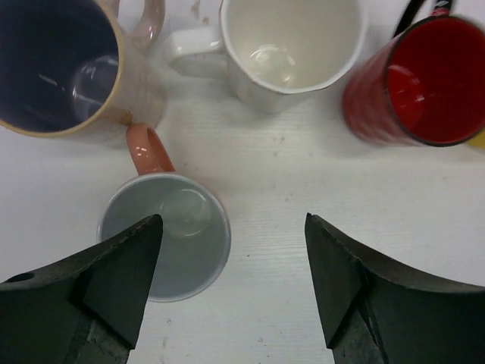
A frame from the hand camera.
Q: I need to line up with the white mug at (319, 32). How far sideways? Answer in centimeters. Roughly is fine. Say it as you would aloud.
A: right by six centimetres
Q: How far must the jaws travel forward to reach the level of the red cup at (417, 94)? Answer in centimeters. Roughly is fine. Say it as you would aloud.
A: sixteen centimetres
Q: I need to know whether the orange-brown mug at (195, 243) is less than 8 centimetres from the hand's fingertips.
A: no
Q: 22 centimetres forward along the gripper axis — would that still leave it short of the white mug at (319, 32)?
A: no
